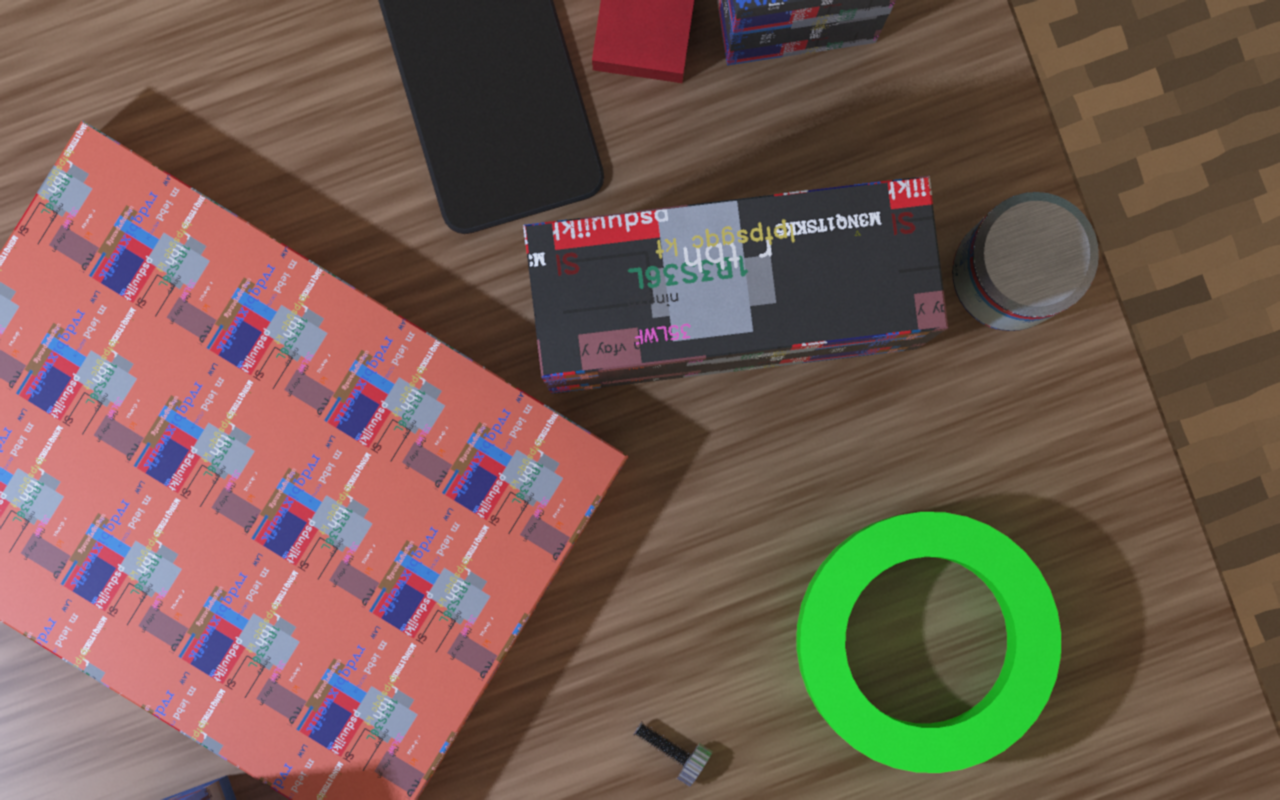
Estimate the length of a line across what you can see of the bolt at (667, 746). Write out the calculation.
Physical size ≈ 3.5 cm
Edge pixels: (637, 727), (701, 769)
Size in the image = √((701 - 637)² + (769 - 727)²) = 77 px
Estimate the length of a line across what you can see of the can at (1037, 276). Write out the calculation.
Physical size ≈ 5.2 cm
Edge pixels: (984, 218), (1067, 308)
Size in the image = √((1067 - 984)² + (308 - 218)²) = 122 px
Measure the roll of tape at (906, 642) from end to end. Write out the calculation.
Physical size ≈ 11.6 cm
Edge pixels: (797, 642), (1060, 642)
Size in the image = 1060 - 797 = 263 px
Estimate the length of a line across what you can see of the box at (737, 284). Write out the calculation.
Physical size ≈ 16.7 cm
Edge pixels: (533, 309), (939, 260)
Size in the image = √((939 - 533)² + (309 - 260)²) = 409 px
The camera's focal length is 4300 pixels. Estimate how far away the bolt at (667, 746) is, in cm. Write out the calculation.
Depth = focal length · physical size / size in the image = 4300 · 3.5 / 77 = 195.5 cm
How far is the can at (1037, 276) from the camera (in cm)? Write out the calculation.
Depth = focal length · physical size / size in the image = 4300 · 5.2 / 122 = 183.3 cm
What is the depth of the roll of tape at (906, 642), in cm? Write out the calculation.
Depth = focal length · physical size / size in the image = 4300 · 11.6 / 263 = 189.7 cm
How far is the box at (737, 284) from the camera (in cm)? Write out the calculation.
Depth = focal length · physical size / size in the image = 4300 · 16.7 / 409 = 175.6 cm
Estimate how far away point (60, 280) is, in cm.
189.9
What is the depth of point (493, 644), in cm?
189.4
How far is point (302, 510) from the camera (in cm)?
189.6
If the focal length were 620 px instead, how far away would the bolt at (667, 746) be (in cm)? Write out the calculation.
Depth = focal length · physical size / size in the image = 620 · 3.5 / 77 = 28.2 cm
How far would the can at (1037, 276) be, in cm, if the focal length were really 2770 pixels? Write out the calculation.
Depth = focal length · physical size / size in the image = 2770 · 5.2 / 122 = 118.1 cm
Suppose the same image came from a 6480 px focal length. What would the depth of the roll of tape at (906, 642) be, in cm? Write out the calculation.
Depth = focal length · physical size / size in the image = 6480 · 11.6 / 263 = 285.8 cm
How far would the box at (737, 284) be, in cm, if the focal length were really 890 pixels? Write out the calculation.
Depth = focal length · physical size / size in the image = 890 · 16.7 / 409 = 36.3 cm
